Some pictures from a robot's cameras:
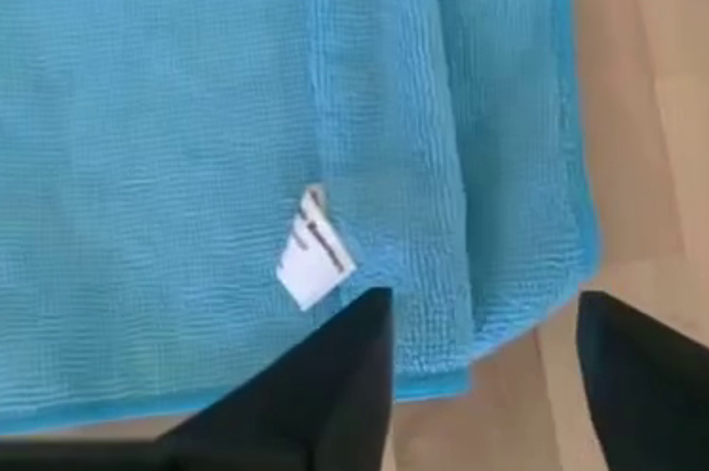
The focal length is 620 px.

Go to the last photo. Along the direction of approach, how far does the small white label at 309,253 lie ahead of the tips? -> Approximately 5.9 cm.
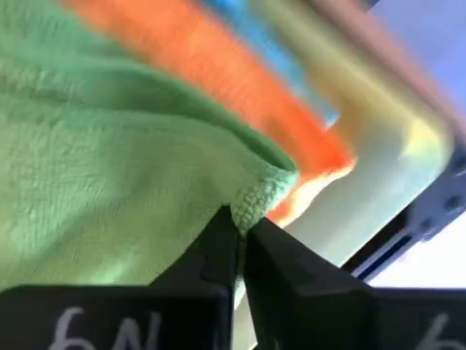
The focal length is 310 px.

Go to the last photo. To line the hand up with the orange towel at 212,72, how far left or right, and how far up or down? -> 0.6 cm to the left; 5.1 cm up.
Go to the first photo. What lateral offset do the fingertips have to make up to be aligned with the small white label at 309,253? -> 4.2 cm to the left.
